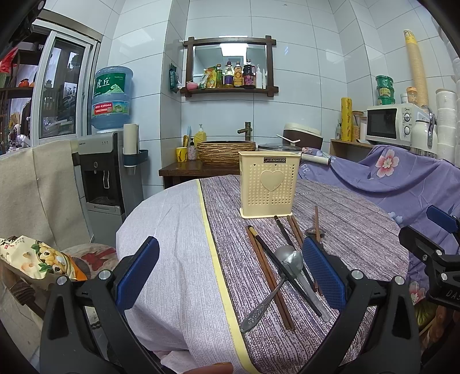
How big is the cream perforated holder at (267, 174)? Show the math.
Real size ≈ 13.5 cm
Edges: (240, 185), (296, 184)
Apparent size = √((296 − 240)² + (185 − 184)²) = 56 px
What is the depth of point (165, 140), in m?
1.094
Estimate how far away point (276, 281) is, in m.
0.225
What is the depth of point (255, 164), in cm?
38.5
